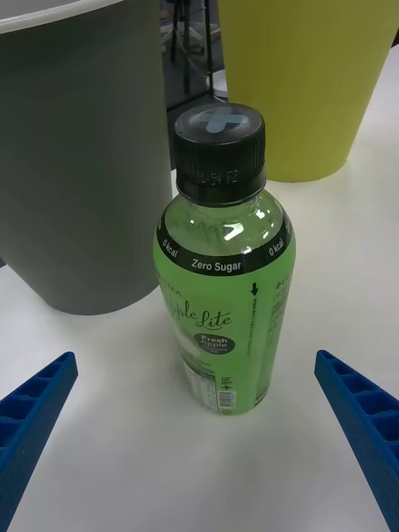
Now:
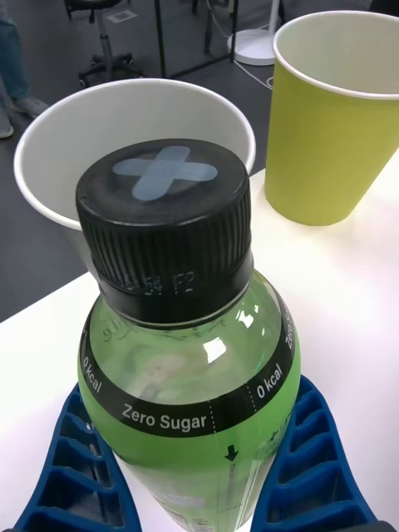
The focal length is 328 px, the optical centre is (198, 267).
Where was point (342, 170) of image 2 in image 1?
[318, 79]
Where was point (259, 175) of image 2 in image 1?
hidden
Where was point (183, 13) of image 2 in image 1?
[162, 65]
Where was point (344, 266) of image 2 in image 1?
[344, 215]
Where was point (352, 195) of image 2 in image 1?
[339, 124]
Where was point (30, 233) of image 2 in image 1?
hidden
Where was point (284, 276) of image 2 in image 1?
hidden
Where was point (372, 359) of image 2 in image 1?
out of view
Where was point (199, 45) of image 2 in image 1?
[180, 87]
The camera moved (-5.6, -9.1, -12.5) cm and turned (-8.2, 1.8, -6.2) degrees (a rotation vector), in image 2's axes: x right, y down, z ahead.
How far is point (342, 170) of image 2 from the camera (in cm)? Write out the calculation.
Same point in image 1: (318, 79)
Lens distortion: small
With the camera's turn undone = (318, 79) rotated by (8.2, -1.8, 6.2) degrees = (341, 29)
Shift in y = 29 - 170 = -141 px
Pixels from centre = 29 - 267 = -238 px
Depth = (focal length × move down - pixels from centre × move ahead) / shift = (328 × (-9.1) - (-238) × (-12.5)) / (-141) = (-2984.8 - 2975) / (-141) = -5959.8 / (-141) = 42.3 cm
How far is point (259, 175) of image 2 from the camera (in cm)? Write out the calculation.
Same point in image 1: hidden, so can't triangulate
Depth ≈ 59.0 cm
